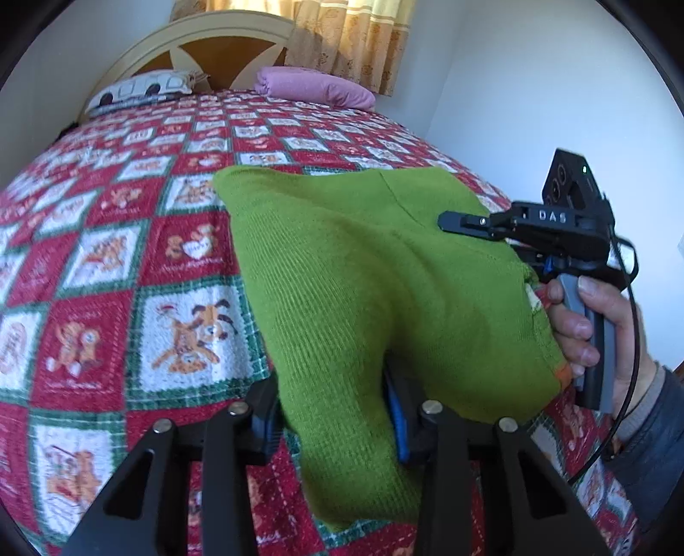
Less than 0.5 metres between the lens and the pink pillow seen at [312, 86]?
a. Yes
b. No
b.
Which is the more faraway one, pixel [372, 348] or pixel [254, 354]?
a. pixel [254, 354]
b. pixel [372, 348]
a.
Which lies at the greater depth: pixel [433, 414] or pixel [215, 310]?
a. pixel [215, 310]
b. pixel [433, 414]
a.
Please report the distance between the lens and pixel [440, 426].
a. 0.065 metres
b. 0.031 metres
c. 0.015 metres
a.
